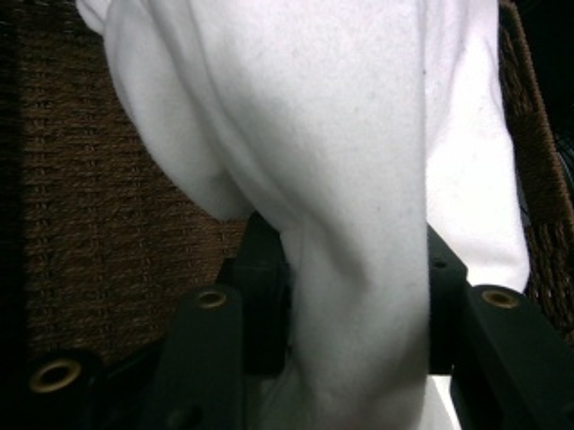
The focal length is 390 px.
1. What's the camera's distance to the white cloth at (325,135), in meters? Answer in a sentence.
The image puts the white cloth at (325,135) at a depth of 0.065 m.
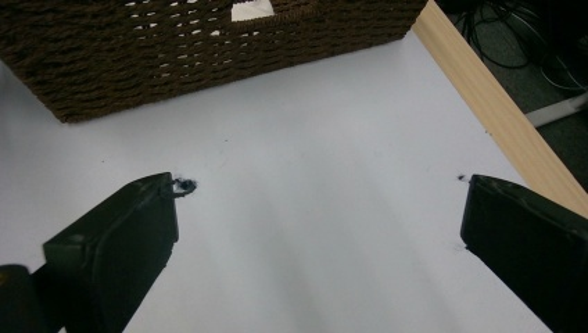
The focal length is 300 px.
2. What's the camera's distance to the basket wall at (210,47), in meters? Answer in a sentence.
The image puts the basket wall at (210,47) at a depth of 0.246 m.
